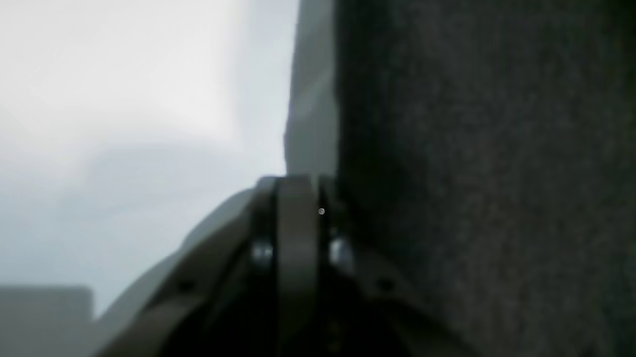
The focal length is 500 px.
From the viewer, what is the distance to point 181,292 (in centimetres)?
8.1

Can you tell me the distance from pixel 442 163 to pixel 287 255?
5.2 centimetres

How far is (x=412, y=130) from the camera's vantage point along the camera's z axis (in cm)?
12.3

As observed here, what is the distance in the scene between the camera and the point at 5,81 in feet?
0.329

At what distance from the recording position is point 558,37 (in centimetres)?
13.7

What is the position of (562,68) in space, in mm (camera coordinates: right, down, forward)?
(64, -28, 138)

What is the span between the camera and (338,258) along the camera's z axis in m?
0.093

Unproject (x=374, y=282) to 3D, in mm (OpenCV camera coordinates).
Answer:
(10, 18, 85)

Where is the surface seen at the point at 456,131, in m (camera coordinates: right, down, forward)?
(0.034, -0.011, 0.127)

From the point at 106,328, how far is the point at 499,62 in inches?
4.51

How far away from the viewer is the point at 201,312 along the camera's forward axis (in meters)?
0.075

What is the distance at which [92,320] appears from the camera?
4.05 inches

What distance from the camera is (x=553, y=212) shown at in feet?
0.443

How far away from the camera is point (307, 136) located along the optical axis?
11.4cm
